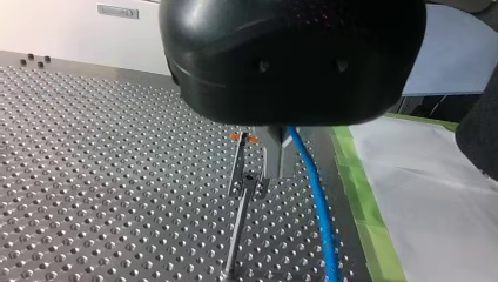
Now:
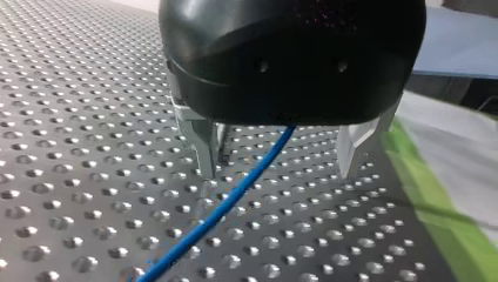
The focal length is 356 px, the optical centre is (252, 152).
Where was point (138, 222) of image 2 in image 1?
out of view
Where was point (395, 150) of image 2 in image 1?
[361, 217]
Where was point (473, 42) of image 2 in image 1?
[434, 52]
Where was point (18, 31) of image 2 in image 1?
[45, 155]
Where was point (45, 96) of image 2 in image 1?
[96, 244]
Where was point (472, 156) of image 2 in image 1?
[426, 198]
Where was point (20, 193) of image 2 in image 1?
out of view
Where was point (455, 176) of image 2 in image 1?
[408, 233]
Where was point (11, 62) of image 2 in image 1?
[57, 206]
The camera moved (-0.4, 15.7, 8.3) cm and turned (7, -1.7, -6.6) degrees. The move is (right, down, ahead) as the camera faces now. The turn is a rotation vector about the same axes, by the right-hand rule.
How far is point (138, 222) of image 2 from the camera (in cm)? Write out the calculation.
Same point in image 1: out of view, so can't triangulate
Estimated depth ≈ 17.8 cm
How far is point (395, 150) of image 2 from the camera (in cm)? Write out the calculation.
Same point in image 1: (361, 217)
Lens distortion: small
Without the rotation = (361, 217) rotated by (-7, 1.7, 6.6) degrees = (365, 277)
Disparity in y = 277 − 150 = 127 px
Pixels from centre = 277 − 152 = 125 px
Depth = (focal length × move down − pixels from centre × move ahead) ÷ disparity = (356 × 15.7 − 125 × 8.3) ÷ 127 = (5589.2 − 1037.5) ÷ 127 = 4551.7 ÷ 127 = 35.8 cm
